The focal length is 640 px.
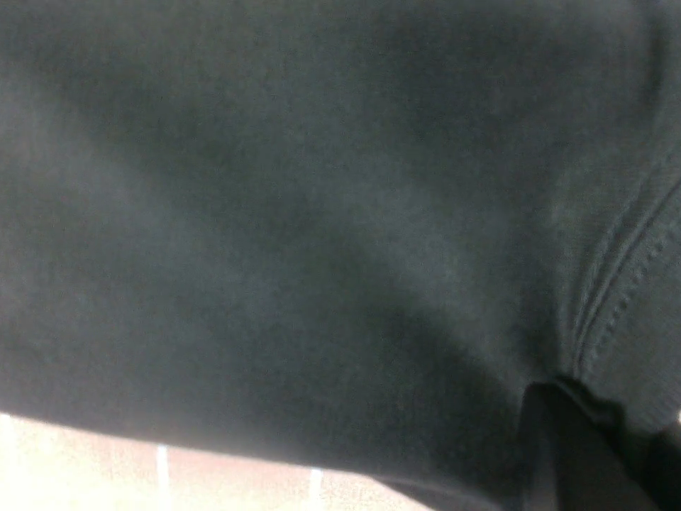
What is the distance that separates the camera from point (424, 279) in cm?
13.6

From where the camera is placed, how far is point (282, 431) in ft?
0.474

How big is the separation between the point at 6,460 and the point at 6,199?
8.5cm

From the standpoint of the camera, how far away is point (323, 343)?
0.142 metres

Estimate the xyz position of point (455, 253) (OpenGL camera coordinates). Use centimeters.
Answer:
(2.4, 0.0, -13.4)

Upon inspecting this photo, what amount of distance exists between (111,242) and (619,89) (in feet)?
0.364

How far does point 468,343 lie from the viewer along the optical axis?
0.130 metres

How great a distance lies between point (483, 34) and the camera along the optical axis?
0.132m

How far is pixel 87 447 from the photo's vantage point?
185 mm

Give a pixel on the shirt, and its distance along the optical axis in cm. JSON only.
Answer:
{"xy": [228, 213], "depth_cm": 14.4}

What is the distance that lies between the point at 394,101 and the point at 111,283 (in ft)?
0.248

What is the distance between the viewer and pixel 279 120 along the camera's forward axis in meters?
0.140

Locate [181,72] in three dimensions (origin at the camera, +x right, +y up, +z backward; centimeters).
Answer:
(-3.5, 4.0, -14.1)

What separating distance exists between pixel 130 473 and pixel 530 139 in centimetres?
14.4

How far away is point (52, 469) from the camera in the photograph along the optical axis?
0.617 feet
